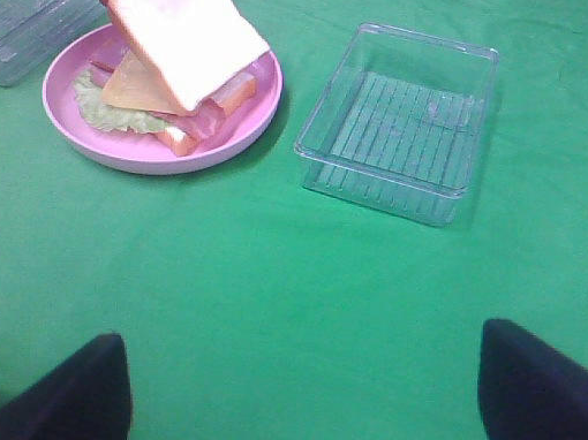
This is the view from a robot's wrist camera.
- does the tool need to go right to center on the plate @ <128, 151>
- No
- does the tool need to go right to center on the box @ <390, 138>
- Yes
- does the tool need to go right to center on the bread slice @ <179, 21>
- No
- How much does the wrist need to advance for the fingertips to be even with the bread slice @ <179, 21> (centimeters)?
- Roughly 38.5 centimeters ahead of the tips.
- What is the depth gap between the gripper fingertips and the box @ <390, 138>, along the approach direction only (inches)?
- About 15.8 inches along the axis.
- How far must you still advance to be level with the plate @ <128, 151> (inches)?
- It's 14.5 inches.
